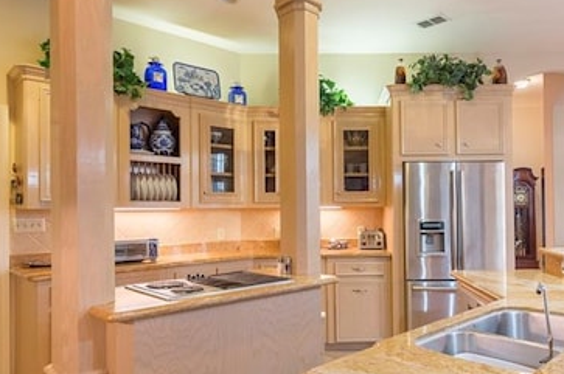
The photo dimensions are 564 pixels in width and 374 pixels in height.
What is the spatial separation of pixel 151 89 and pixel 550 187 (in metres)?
4.85

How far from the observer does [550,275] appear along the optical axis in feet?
8.06

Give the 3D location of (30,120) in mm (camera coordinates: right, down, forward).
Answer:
(-1769, -466, 3428)

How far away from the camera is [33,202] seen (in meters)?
3.44

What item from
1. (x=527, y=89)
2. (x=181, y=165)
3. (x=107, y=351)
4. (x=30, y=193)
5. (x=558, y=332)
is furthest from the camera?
(x=527, y=89)

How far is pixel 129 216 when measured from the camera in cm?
414

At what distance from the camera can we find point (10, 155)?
12.0ft

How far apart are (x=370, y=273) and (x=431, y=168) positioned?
117cm

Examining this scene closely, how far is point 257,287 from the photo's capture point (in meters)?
2.27

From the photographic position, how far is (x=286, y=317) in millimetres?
2373

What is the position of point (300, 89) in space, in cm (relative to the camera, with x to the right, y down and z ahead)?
(13, -60, 275)

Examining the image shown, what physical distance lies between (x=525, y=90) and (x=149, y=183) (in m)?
6.05

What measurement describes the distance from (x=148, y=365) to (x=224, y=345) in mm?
362

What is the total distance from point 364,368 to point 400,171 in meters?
3.13

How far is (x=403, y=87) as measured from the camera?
4127 millimetres

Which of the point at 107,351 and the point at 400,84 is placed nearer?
the point at 107,351

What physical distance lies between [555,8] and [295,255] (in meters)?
3.16

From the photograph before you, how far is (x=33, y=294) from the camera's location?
3179 mm

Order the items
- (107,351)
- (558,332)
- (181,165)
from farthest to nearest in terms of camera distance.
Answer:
(181,165)
(107,351)
(558,332)

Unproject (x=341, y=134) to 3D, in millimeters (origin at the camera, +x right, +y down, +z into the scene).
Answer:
(630, -534, 4449)

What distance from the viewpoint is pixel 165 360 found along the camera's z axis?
6.45 feet

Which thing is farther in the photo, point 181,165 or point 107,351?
point 181,165
